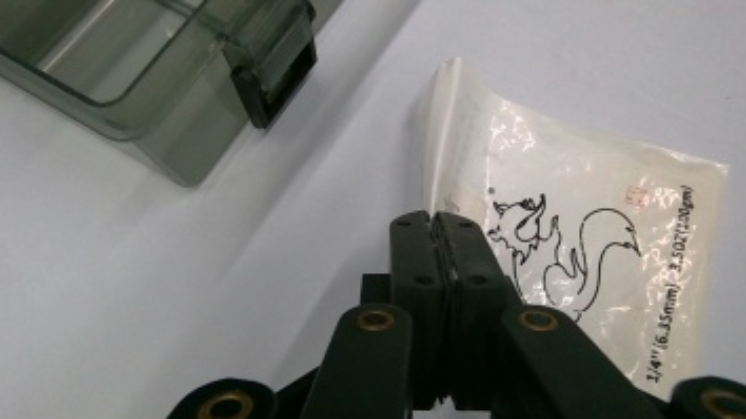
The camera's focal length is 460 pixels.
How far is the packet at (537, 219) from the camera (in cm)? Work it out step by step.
Actual size ≈ 8.0 cm
Opposite edges: (425, 174), (704, 286)
Size in pixels = √((704 − 425)² + (286 − 174)²) = 301 px
Depth = focal length × actual size ÷ size in pixels = 460 × 8.0 ÷ 301 = 12.2 cm
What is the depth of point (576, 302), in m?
0.115
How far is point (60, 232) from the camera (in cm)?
11.7
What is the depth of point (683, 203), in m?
0.126
